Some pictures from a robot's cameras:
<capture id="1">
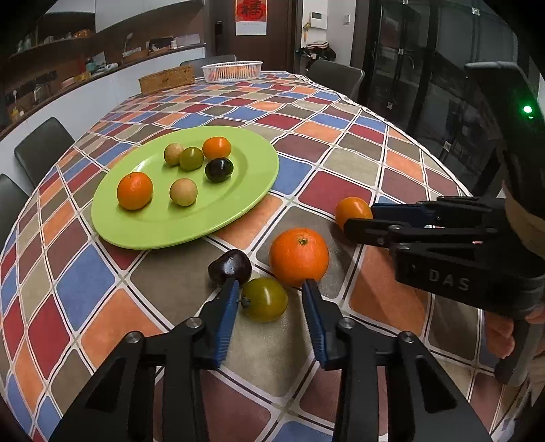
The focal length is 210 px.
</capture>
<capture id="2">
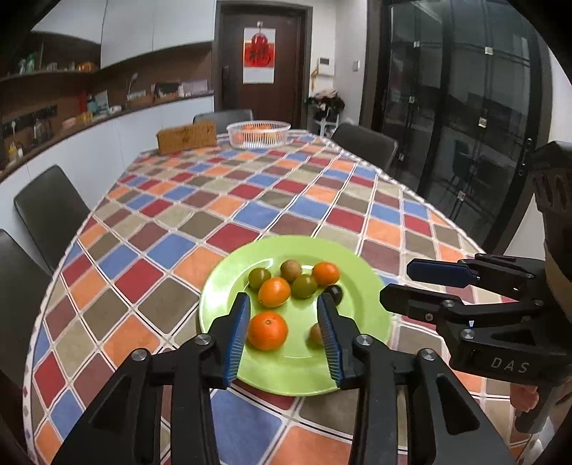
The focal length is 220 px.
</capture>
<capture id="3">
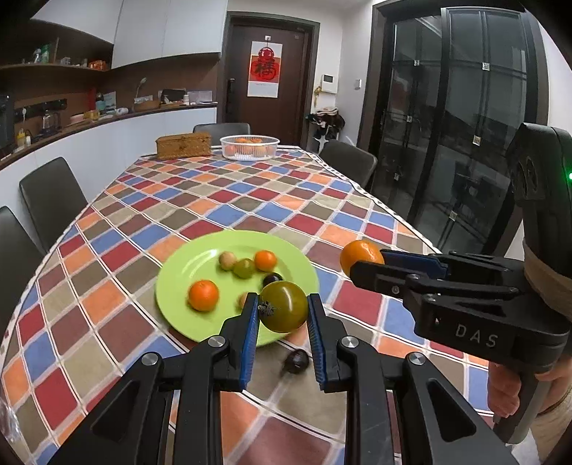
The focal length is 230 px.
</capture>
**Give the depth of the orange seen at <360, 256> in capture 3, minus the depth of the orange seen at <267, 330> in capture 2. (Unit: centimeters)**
-3.5 cm

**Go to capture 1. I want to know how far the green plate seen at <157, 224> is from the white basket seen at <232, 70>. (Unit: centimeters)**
79.5 cm

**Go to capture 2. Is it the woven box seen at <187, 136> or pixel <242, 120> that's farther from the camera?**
pixel <242, 120>

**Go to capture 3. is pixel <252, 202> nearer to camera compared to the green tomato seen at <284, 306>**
no

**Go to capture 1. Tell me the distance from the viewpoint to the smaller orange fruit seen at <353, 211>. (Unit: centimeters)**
15.8 cm

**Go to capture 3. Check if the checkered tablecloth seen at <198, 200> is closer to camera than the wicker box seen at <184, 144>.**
yes

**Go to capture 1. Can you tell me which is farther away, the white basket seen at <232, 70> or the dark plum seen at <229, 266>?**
the white basket

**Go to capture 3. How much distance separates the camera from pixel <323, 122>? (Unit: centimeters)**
201.9 cm

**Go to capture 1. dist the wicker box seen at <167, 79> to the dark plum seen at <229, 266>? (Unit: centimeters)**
97.0 cm

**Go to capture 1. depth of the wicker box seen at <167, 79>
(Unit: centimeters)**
65.8 cm

